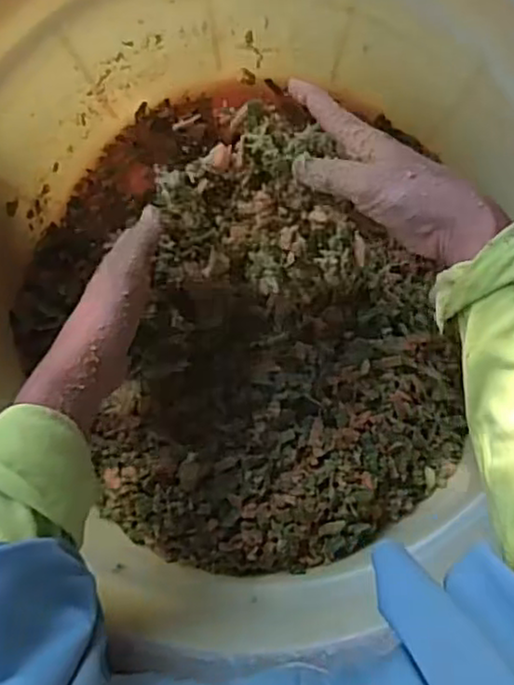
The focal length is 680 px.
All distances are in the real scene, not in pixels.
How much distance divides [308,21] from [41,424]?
1.381 feet

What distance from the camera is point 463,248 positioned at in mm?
385

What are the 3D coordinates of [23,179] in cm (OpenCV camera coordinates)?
(-20.0, -14.6, 60.4)

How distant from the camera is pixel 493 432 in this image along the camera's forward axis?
0.376 metres

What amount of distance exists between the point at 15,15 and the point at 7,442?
30.8cm

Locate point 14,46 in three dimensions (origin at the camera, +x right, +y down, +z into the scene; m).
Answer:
(-0.176, -0.220, 0.501)

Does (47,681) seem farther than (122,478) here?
No

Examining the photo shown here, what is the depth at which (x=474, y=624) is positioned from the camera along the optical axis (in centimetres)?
32.2

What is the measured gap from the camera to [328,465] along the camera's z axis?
0.537 metres

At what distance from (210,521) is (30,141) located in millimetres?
347

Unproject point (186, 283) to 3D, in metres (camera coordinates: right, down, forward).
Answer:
(-0.049, -0.046, 0.505)

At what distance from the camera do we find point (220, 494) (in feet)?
1.733

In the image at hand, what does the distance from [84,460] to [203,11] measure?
39.2 centimetres

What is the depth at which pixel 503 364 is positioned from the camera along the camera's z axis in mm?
362

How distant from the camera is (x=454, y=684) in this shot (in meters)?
0.286

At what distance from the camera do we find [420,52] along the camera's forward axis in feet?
1.842

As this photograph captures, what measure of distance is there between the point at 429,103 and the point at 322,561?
41.2 cm

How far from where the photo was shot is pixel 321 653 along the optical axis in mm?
447

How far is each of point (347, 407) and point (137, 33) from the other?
1.185ft
